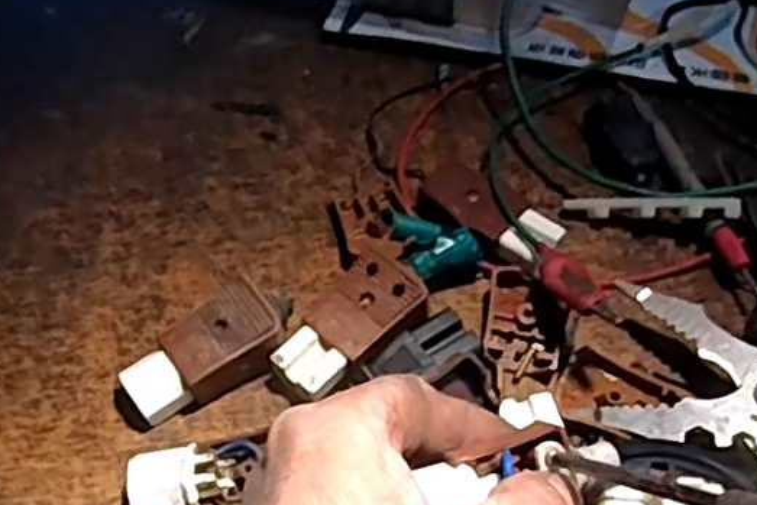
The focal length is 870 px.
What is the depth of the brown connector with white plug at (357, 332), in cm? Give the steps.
Opposite edges: (281, 383), (412, 269)
Real size ≈ 6.3 cm
Size in the image = √((412 - 281)² + (383 - 269)²) = 174 px
Distance from the camera = focal length × real size / size in the image = 870 × 6.3 / 174 = 31.5 cm
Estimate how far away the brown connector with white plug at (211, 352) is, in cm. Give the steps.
Opposite edges: (138, 415), (276, 307)
Real size ≈ 6.4 cm
Size in the image = √((276 - 138)² + (415 - 307)²) = 175 px
Distance from the camera = focal length × real size / size in the image = 870 × 6.4 / 175 = 31.8 cm
